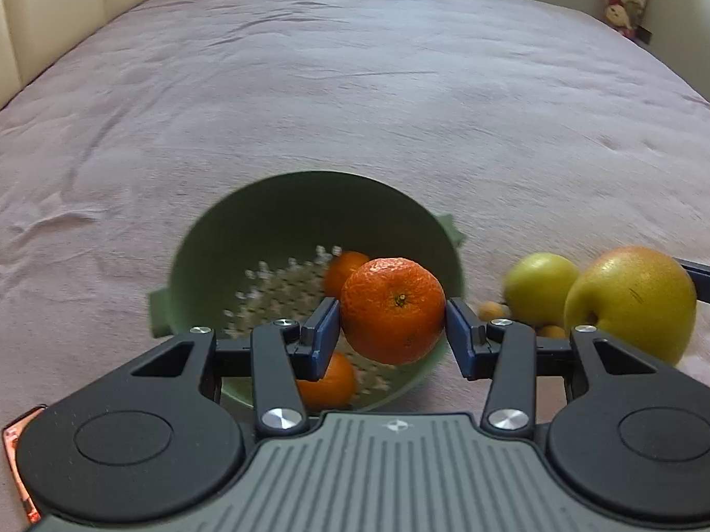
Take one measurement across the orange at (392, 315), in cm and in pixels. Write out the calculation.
True size ≈ 4.4 cm
Edge pixels: (392, 258), (392, 364)
Size in the image = 364 - 258 = 106 px
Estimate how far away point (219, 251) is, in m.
0.278
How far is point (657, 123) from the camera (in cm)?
65.4
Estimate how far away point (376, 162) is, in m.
0.460
